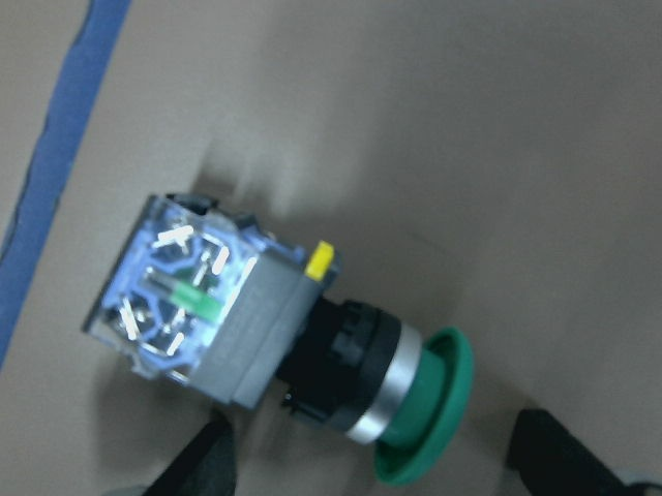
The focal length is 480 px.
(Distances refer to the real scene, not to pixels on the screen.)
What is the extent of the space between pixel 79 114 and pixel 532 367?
138 millimetres

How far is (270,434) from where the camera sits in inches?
5.29

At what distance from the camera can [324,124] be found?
122mm

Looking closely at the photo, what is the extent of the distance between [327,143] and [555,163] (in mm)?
61

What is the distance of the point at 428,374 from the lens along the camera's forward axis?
105 mm

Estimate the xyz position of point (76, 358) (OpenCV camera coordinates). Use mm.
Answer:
(-69, 29, 129)

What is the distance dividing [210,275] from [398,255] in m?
0.053

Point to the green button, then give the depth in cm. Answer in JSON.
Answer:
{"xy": [310, 350], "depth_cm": 10.1}

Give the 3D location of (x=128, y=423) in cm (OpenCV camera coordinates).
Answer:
(-5.7, 4.8, 13.2)

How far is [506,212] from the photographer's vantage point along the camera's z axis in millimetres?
128

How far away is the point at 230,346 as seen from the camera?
9.8 cm

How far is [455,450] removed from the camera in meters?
0.138

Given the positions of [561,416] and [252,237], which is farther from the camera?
[561,416]

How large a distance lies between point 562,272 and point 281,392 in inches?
3.30

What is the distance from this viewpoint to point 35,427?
5.15 inches

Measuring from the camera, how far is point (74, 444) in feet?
0.434

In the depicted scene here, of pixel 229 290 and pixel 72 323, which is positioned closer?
pixel 229 290
